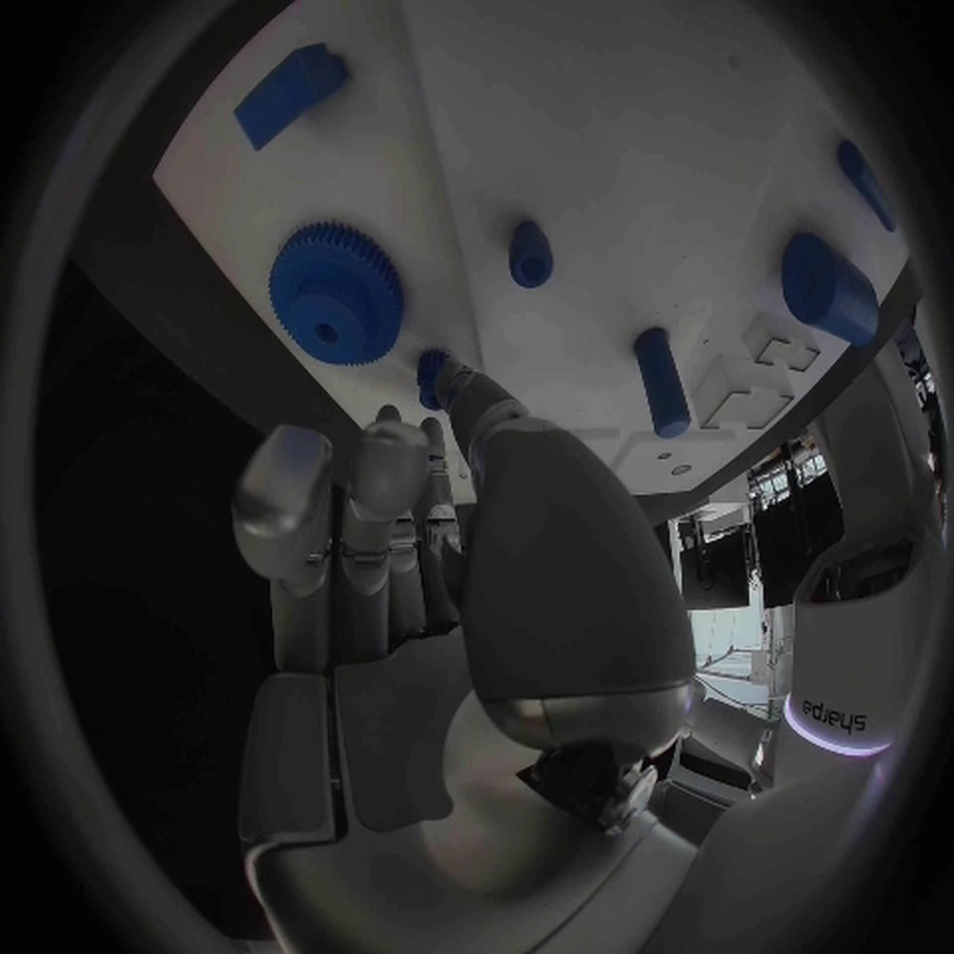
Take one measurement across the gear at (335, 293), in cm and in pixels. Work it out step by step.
True size ≈ 5.2 cm
Edge pixels: (335, 223), (335, 364)
Size in pixels = 364 − 223 = 141 px
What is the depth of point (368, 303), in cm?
9.6
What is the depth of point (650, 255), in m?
0.07
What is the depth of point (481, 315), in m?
0.10
